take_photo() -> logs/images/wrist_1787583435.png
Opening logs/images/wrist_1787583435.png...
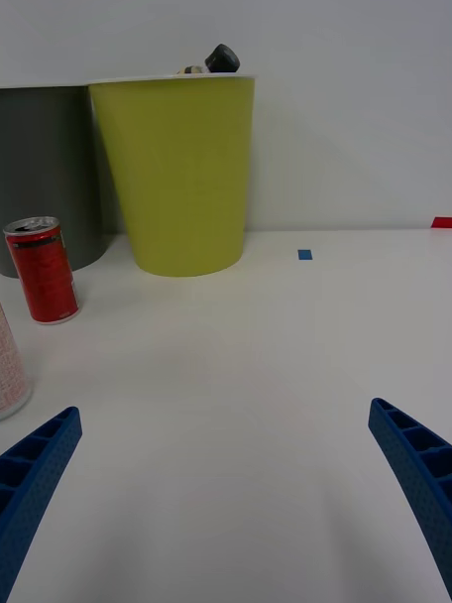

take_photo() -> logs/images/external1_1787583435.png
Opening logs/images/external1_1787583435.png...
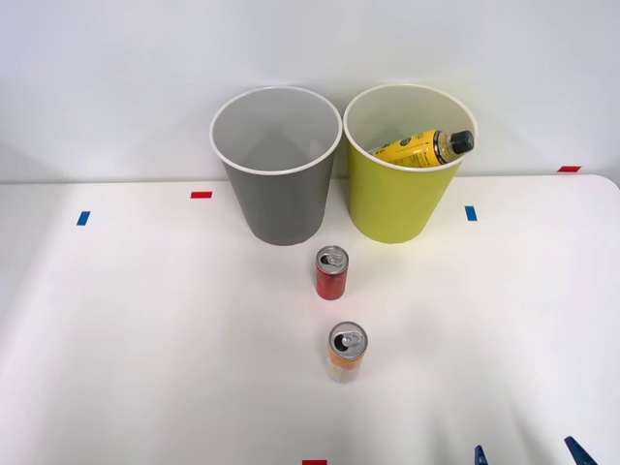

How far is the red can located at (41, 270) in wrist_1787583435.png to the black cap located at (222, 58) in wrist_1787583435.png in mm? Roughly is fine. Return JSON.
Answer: {"result_mm": 285}
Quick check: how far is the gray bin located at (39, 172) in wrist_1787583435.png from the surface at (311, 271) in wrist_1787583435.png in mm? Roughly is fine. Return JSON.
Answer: {"result_mm": 358}
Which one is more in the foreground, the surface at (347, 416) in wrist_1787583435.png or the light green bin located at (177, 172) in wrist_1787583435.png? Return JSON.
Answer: {"result": "surface at (347, 416) in wrist_1787583435.png"}
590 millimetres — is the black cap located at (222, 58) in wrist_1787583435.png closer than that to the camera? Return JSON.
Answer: {"result": true}
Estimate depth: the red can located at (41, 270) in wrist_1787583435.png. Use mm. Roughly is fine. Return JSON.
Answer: {"result_mm": 389}
